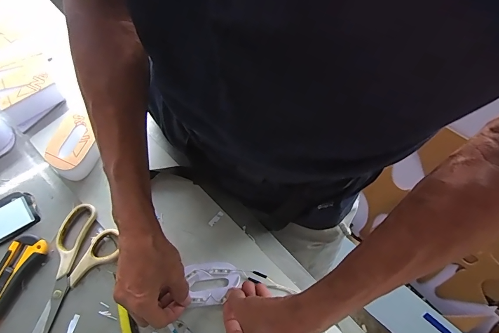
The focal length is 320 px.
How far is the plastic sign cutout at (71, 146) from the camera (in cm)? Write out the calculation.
Edges: (88, 117), (54, 169)
Real size ~ 8.7 cm
Size in the image = sqrt((88 - 54)**2 + (169 - 117)**2) = 62 px
Depth = focal length * real size / size in the image = 320 * 8.7 / 62 = 44.9 cm
